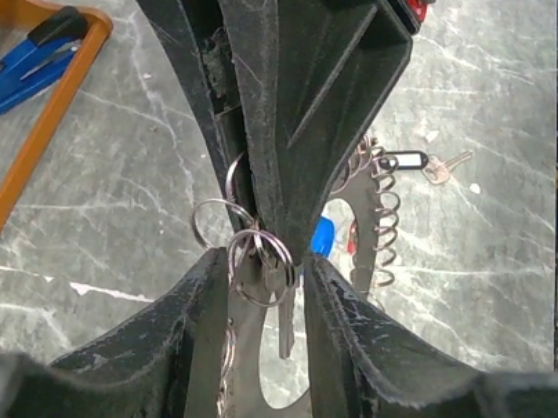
* **farther one between the surface at (438, 182) and the surface at (97, 126):** the surface at (97, 126)
* **the surface at (377, 293) z distance from camera:** 0.480 meters
* **the surface at (278, 157) distance to camera:** 0.149 meters
* **the surface at (95, 25) camera range:** 0.640 meters
* **larger camera distance the surface at (93, 122) or the surface at (189, 69):** the surface at (93, 122)
